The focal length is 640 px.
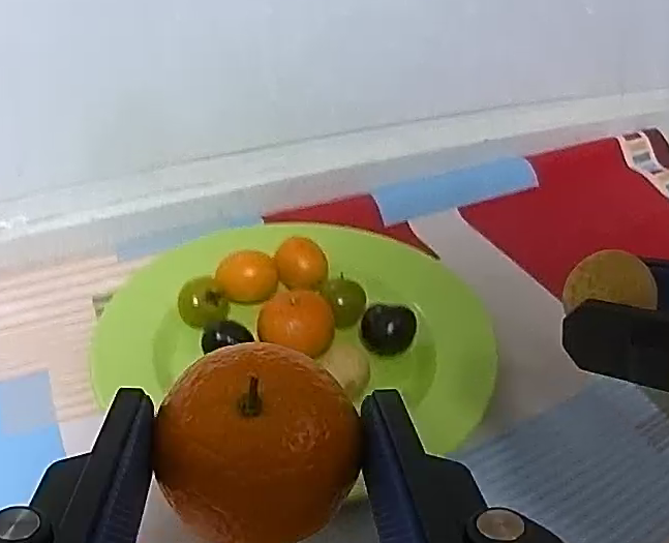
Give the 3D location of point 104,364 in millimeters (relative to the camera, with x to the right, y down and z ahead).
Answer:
(-119, 50, 314)

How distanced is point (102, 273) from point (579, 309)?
0.315 meters

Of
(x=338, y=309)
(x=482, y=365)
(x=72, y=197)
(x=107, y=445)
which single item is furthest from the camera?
(x=72, y=197)

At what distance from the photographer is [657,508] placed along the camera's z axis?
271 mm

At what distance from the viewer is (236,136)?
0.422 metres

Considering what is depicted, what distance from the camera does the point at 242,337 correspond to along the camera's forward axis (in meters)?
0.328

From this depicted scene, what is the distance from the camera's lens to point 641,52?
0.569 m

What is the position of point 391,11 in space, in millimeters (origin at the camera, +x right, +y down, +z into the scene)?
(44, -182, 423)

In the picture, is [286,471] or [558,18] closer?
[286,471]

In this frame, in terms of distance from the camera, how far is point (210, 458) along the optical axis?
0.104 meters

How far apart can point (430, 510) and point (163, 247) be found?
348 millimetres

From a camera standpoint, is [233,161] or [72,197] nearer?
[72,197]

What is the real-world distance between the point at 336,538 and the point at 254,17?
0.308m

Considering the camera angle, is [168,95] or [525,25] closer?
[168,95]

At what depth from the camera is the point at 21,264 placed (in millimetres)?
377

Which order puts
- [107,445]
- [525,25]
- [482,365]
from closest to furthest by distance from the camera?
[107,445], [482,365], [525,25]

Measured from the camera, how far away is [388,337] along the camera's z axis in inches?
13.35

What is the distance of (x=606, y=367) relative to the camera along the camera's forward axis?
0.481 ft

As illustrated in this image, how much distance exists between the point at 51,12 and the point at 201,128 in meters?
0.127

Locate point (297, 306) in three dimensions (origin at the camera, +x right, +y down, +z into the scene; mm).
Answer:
(-19, 19, 334)

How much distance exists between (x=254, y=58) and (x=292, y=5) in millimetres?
43

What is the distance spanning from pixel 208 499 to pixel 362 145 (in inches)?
15.28

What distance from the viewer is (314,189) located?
45.5cm
